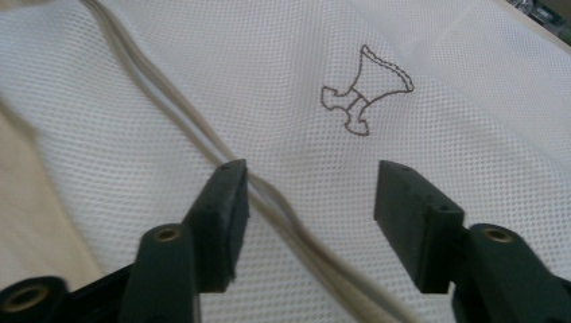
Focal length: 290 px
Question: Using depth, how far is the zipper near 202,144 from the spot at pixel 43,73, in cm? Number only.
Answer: 10.7

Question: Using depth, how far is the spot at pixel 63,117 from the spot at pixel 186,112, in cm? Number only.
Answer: 7.1

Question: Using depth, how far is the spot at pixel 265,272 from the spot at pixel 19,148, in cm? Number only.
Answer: 15.5

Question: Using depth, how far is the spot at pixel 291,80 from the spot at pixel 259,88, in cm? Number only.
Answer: 2.5

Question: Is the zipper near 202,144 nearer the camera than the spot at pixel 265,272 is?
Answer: No

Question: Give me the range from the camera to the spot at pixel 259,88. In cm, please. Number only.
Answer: 21.1

